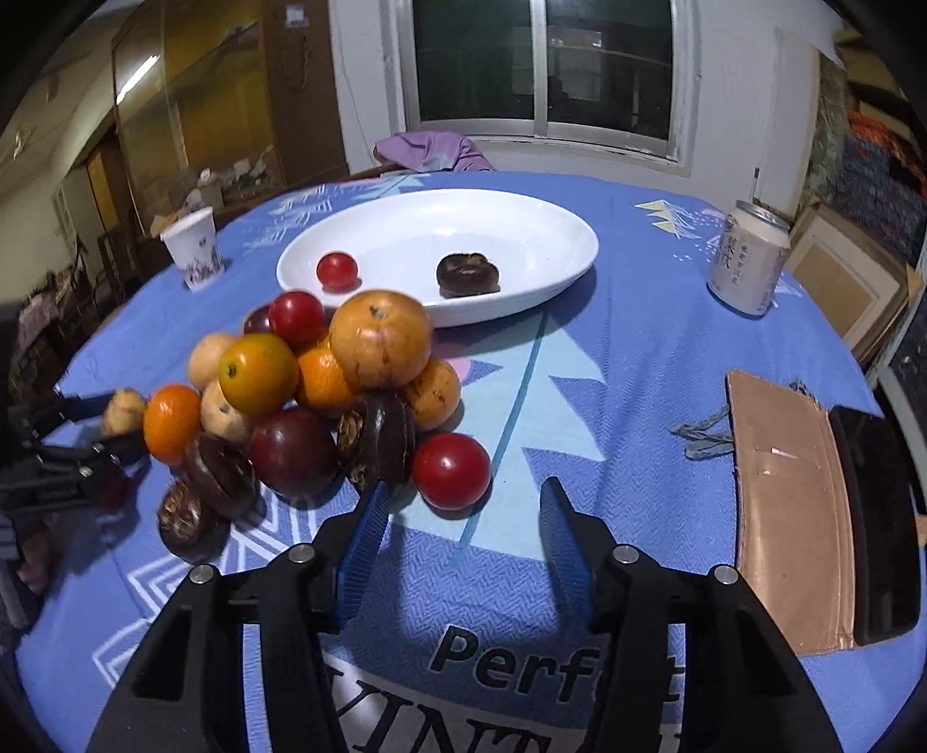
What's the grasp width for the cherry tomato at pixel (452, 471) in mm?
Answer:
Maybe 30mm.
I want to know how far the can is from the camera. Report lengths in mm.
Answer:
199mm, roughly.
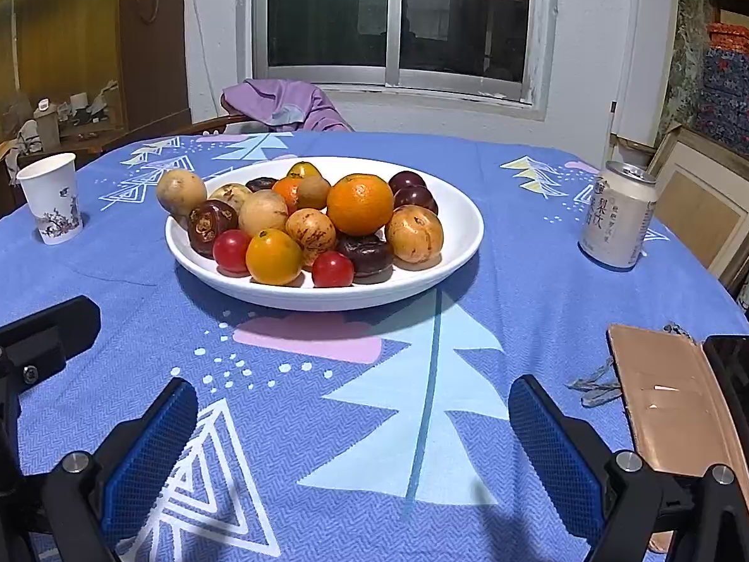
What's the grasp width for the big orange at pixel (360, 200) in mm?
Answer:
Maybe 46mm.
I want to know how far the big orange at pixel (360, 200) is from the camera. Report lengths in mm.
Answer:
262mm, roughly.
